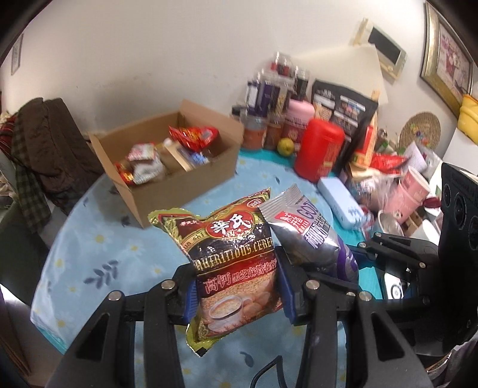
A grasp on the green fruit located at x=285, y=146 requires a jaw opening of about 54 mm.
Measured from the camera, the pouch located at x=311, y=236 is 98 mm away.
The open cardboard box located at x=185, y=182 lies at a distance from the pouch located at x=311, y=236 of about 233 mm.
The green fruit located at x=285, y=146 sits 499 mm from the camera.
